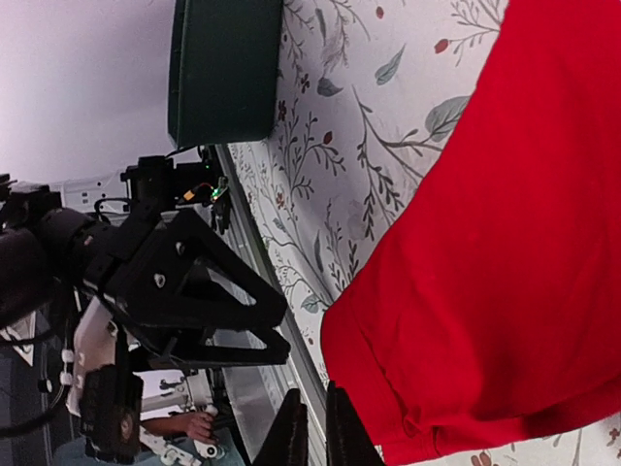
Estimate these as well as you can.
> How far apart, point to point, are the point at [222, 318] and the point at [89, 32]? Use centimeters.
60.2
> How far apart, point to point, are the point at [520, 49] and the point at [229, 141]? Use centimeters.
24.4
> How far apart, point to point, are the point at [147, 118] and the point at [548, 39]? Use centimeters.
68.4
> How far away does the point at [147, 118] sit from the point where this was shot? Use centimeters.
59.0
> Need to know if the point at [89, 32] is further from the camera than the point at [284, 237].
Yes
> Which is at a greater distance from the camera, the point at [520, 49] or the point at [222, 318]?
point at [222, 318]
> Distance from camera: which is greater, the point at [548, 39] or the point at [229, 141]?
point at [229, 141]
